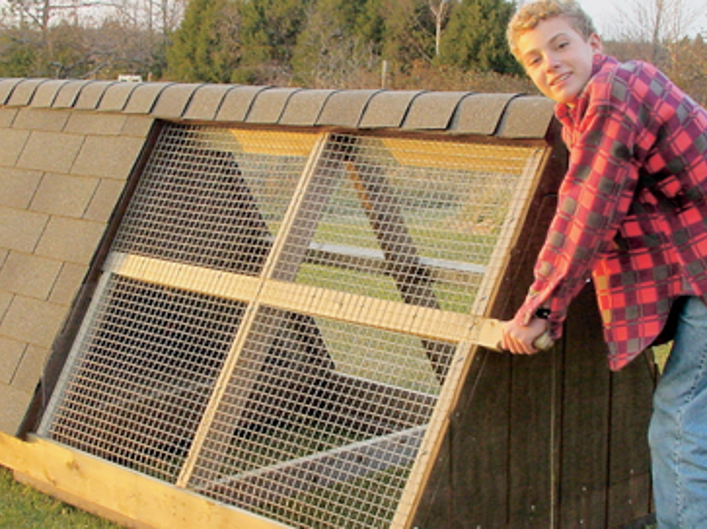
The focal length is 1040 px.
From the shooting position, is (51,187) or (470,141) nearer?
(470,141)

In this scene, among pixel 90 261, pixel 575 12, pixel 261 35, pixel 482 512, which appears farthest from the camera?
pixel 261 35

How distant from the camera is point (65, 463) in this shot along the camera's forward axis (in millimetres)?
3675

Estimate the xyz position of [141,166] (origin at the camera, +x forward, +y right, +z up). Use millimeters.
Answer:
(3938, -801, 371)

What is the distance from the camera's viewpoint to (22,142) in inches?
175

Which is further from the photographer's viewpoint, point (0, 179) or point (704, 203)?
point (0, 179)

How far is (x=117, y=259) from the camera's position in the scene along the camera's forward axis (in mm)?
3820

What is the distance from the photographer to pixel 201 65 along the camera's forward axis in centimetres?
2421

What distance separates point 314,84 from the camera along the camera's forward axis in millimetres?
18631

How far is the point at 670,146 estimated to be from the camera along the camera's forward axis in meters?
2.40

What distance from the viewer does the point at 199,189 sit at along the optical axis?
3.88m

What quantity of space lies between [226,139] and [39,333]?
3.27ft

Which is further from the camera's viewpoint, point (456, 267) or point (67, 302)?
point (67, 302)

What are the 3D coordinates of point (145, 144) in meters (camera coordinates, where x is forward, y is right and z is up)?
(3.92, -0.78, 0.45)

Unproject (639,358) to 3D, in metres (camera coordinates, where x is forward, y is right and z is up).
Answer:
(3.39, 0.94, -0.31)

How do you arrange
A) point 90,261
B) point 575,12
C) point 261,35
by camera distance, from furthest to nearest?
point 261,35 > point 90,261 > point 575,12

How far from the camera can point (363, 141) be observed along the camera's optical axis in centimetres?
333

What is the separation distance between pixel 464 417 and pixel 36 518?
1783 mm

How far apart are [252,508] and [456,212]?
1.21 meters

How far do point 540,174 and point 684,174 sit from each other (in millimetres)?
466

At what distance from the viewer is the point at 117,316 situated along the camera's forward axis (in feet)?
12.6

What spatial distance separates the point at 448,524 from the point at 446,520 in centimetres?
2

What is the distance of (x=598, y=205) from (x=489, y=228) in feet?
2.92
